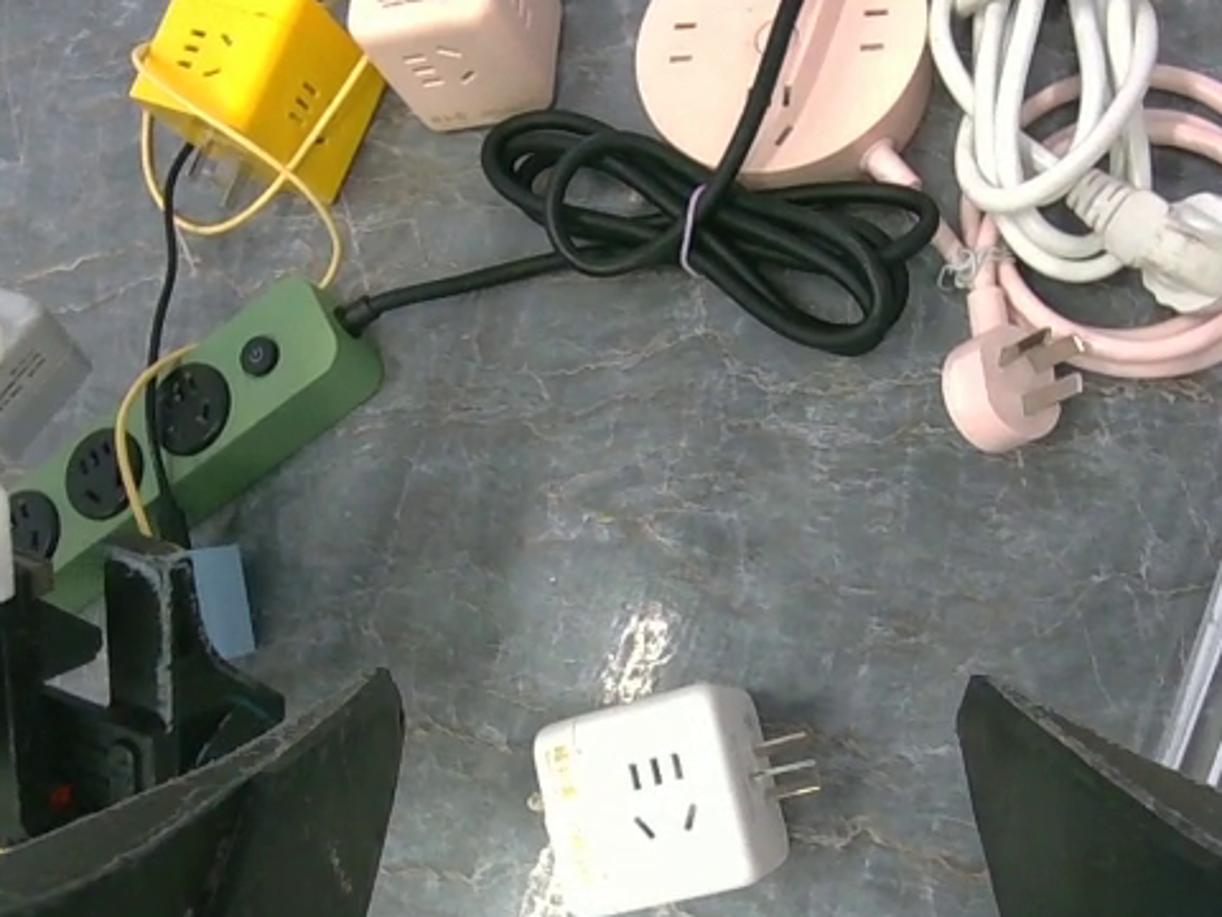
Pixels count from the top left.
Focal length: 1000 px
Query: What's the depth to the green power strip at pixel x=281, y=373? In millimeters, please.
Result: 370 mm.
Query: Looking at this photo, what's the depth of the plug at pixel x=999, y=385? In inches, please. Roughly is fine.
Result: 12 in.
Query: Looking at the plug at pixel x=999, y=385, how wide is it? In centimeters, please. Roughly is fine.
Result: 4 cm.
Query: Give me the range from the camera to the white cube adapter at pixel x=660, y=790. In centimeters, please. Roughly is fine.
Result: 28 cm.
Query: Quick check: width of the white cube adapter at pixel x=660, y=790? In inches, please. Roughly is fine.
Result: 2 in.
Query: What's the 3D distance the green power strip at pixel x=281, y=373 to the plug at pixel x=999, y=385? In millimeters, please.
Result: 256 mm.
